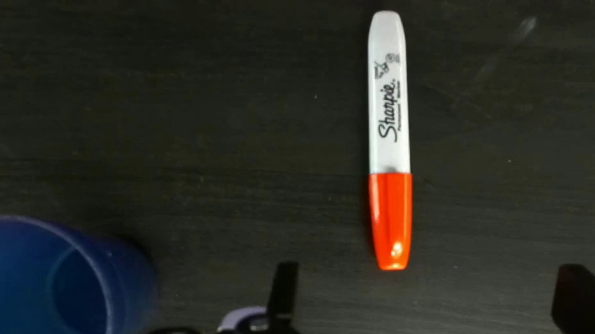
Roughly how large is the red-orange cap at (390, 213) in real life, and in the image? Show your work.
True size: about 5.2 cm
Endpoints: (390, 173), (390, 269)
Apparent size = 269 - 173 = 96 px
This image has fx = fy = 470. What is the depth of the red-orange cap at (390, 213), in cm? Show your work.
Distance = focal length * true size / apparent size = 470 * 5.2 / 96 = 25.5 cm
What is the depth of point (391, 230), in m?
0.249
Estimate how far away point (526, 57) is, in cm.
26.6
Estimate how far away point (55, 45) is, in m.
0.247
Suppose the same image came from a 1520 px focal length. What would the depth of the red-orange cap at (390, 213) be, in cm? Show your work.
Distance = focal length * true size / apparent size = 1520 * 5.2 / 96 = 82.3 cm
